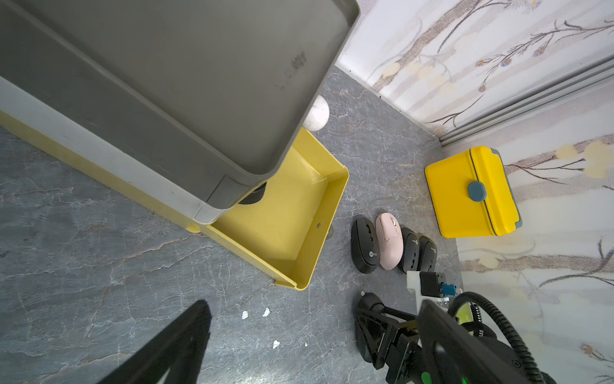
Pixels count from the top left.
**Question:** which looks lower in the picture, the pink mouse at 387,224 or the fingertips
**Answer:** The fingertips.

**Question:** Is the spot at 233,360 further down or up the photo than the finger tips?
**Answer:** Down.

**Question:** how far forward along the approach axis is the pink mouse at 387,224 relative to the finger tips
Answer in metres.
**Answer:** Around 0.305 m.

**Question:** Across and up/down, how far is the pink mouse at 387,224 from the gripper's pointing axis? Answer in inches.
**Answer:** 6.2 in to the right / 6.9 in down.

